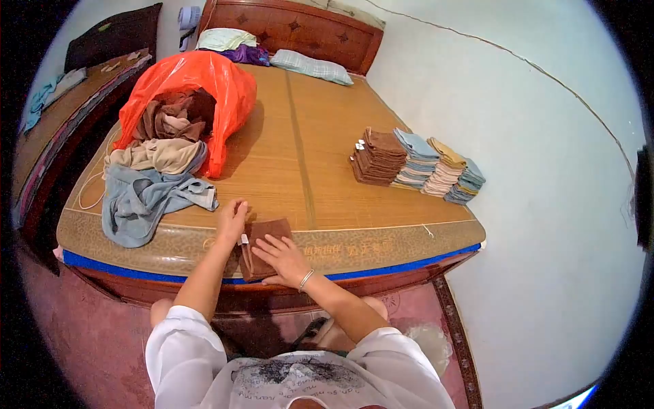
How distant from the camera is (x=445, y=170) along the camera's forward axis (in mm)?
810

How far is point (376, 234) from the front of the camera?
25.15 inches

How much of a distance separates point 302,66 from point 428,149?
3.981 feet

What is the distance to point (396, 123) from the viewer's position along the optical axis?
1.40 metres

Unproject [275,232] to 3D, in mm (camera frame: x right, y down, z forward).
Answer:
(-143, 85, 505)

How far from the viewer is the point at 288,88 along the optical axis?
3.823 ft

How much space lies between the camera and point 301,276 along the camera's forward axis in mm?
421

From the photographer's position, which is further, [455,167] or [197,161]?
[455,167]

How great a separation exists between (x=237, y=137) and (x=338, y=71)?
4.047 ft

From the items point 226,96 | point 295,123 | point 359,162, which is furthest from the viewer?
point 295,123

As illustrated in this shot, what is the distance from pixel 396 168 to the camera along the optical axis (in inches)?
29.78

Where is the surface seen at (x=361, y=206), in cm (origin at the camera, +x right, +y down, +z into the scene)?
(9.4, 2.6, 68.2)

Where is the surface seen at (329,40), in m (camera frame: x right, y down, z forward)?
(-0.025, -1.526, 1.590)

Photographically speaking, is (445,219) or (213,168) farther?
(445,219)

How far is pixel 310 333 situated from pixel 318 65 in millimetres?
1782

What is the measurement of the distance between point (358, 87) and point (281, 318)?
180.9 centimetres

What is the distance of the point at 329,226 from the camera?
60.1 cm

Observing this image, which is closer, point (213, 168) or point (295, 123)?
point (213, 168)

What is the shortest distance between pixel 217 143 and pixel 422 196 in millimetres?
799

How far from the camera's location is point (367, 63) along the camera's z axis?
6.060 ft

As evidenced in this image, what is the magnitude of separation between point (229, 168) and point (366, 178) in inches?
18.73

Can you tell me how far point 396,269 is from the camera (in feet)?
2.01

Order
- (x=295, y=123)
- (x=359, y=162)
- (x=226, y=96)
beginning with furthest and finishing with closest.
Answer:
(x=295, y=123), (x=359, y=162), (x=226, y=96)
